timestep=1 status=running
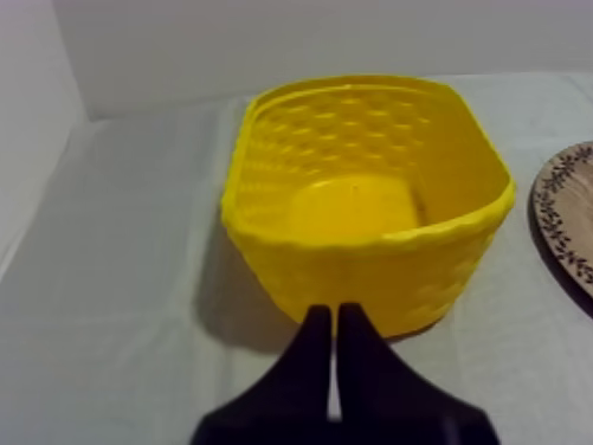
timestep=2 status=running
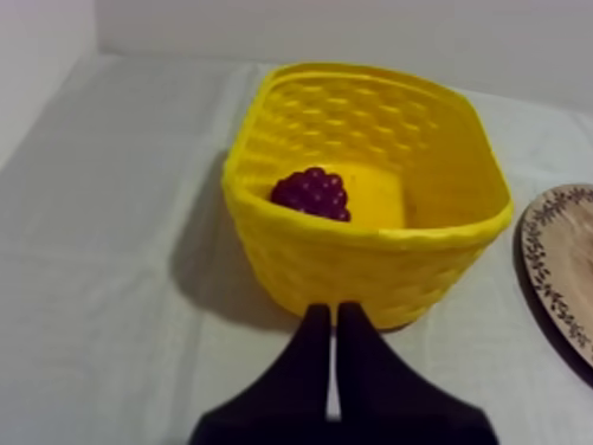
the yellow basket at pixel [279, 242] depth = 0.271 m
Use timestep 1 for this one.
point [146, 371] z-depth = 0.328 m
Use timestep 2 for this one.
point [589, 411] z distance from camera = 0.283 m
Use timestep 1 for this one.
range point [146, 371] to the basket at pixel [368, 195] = 0.269 m
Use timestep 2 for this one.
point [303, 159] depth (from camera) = 0.464 m
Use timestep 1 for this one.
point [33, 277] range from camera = 0.425 m
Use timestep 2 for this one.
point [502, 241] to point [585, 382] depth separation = 0.118 m
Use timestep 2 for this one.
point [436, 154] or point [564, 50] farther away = Point [564, 50]
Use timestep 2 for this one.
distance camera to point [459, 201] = 0.364 m
